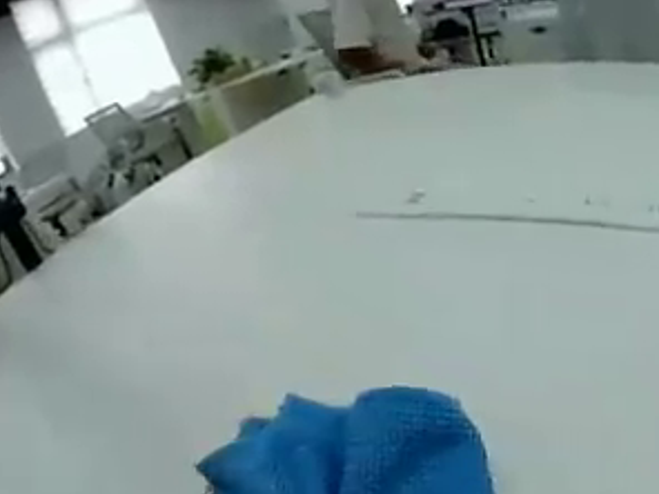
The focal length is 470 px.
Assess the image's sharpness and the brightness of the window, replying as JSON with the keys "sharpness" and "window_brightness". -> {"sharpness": "blurry", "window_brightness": "overexposed"}
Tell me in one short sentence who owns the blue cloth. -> I can't tell from the photo who owns the blue cloth.
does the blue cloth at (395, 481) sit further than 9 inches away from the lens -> No.
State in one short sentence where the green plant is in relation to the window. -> The green plant is to the right of the window.
